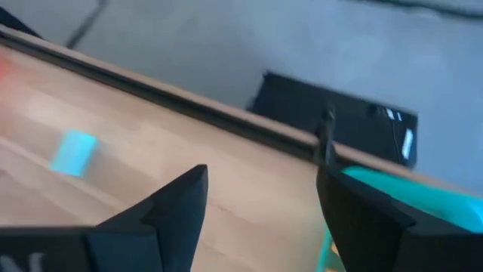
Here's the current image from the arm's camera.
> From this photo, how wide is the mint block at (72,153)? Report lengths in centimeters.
5
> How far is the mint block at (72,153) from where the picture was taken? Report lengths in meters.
0.35
